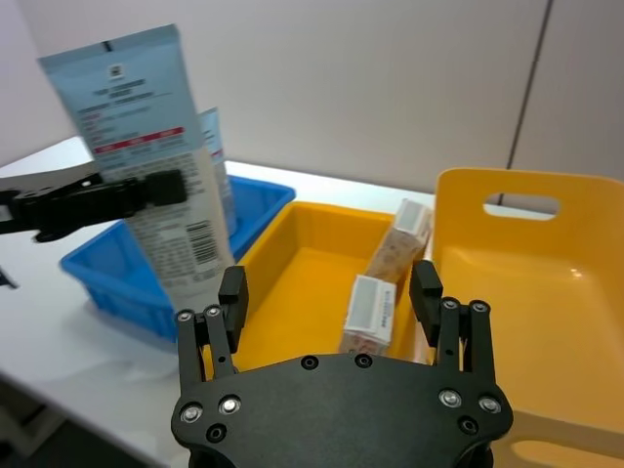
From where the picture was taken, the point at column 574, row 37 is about 40cm away.
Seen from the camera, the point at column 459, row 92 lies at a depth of 48cm.
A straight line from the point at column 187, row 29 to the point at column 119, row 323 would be 46cm long.
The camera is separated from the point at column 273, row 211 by 46cm.
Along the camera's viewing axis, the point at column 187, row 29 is 61cm out.
